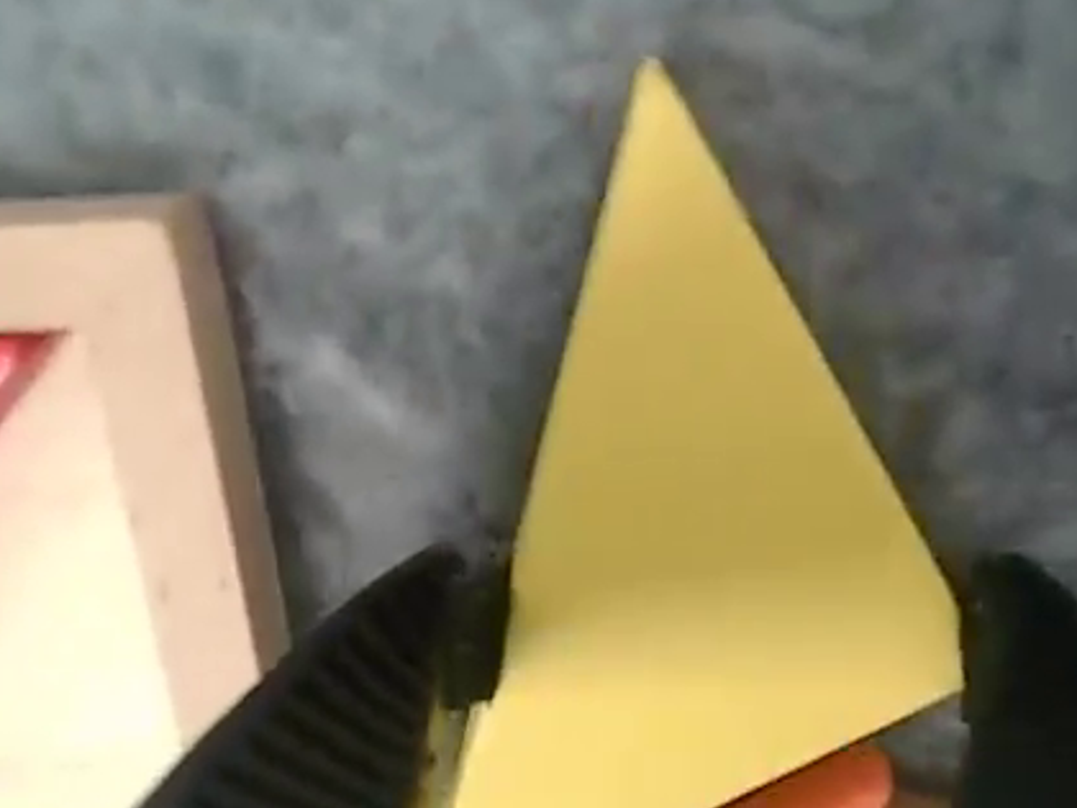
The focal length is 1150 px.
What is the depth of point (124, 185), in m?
0.104
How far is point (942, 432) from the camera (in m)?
0.110
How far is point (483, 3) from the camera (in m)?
0.098
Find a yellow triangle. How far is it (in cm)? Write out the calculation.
Pixel: (732, 601)
Edges: (530, 495), (949, 598)
Size in the image = √((949 − 530)² + (598 − 495)²) = 431 px
Actual size ≈ 4.1 cm
Depth = focal length × actual size ÷ size in the image = 1150 × 4.1 ÷ 431 = 10.9 cm
